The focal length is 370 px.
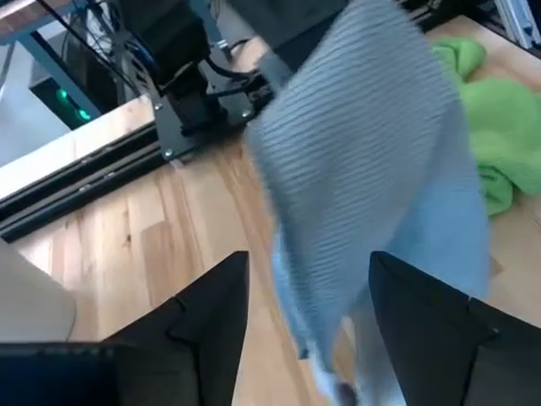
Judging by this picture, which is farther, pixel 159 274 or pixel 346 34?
pixel 159 274

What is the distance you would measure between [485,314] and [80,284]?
1.391 ft

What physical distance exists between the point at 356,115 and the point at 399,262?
4.6cm

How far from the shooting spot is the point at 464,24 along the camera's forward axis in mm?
445

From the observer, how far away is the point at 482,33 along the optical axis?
0.426 metres

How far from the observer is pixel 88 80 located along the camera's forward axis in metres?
1.573

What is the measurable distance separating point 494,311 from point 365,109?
6.8 centimetres

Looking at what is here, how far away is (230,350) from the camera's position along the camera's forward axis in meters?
0.081

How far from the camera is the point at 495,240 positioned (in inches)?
11.30

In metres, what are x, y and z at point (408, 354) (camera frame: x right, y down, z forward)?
(0.031, 0.034, 0.080)

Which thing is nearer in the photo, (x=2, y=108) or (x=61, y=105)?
(x=61, y=105)

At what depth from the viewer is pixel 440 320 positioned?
67 mm

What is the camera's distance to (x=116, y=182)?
1.547 feet

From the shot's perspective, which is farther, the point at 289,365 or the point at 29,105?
the point at 29,105

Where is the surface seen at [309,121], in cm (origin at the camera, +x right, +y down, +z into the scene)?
(1.1, -2.4, 10.6)

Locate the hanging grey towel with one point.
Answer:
(371, 193)

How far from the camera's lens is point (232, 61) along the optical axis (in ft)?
1.571

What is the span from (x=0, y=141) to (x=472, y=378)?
10.108ft
